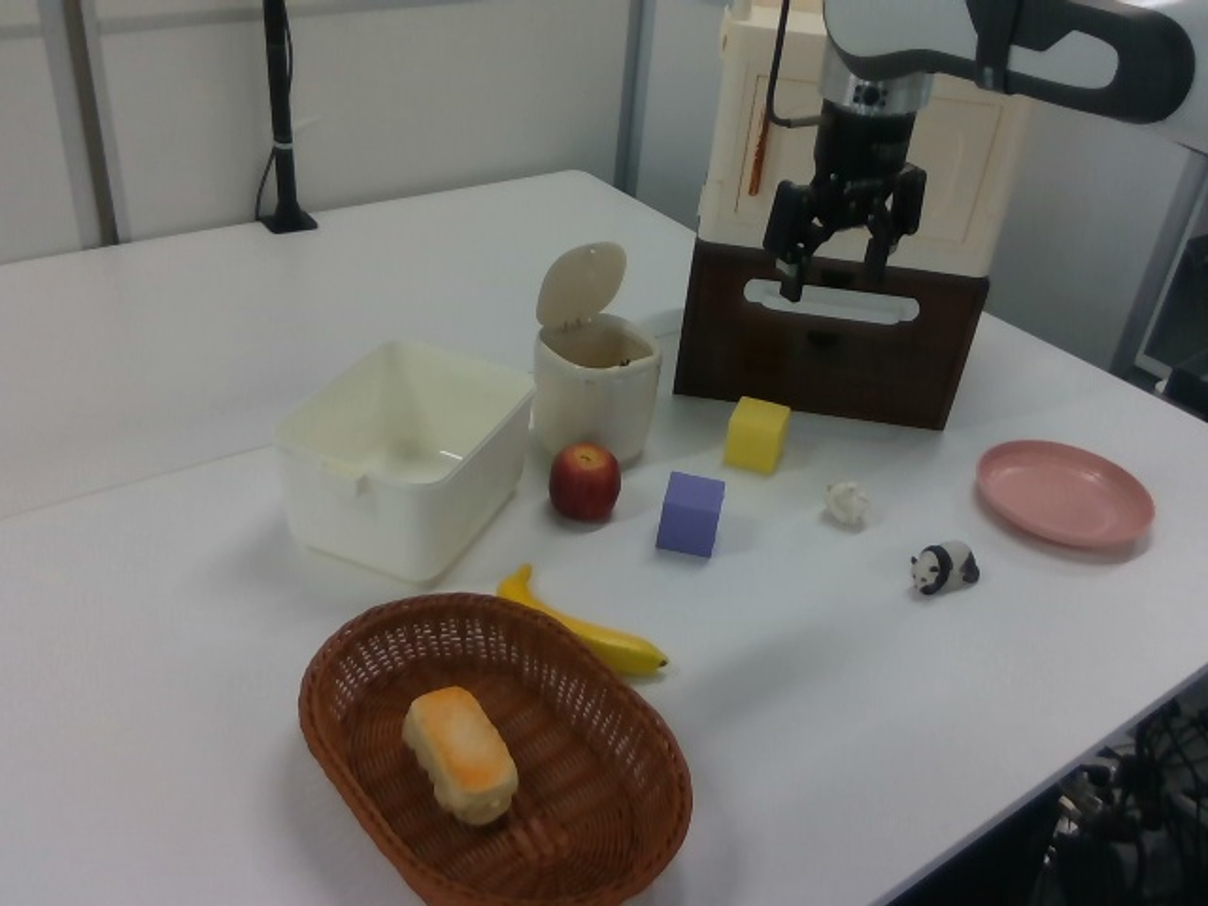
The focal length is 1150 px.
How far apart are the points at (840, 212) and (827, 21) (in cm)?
20.7
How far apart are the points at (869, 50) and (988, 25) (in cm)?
8.6
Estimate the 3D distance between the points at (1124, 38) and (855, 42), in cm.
17.5
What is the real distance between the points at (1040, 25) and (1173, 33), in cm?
7.2
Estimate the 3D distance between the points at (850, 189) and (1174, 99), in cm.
33.8
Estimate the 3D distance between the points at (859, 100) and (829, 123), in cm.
4.1
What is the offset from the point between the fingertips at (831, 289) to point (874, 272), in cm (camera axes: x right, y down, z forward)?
4.1, -1.7, 1.0
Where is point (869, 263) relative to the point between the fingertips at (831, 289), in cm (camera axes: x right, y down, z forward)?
3.6, -2.6, 1.3
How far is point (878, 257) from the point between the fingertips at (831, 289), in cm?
5.1
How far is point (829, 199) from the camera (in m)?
0.942
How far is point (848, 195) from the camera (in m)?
0.950
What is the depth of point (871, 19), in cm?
73.4
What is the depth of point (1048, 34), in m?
0.658
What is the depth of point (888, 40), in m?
0.734
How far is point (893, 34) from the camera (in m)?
0.729
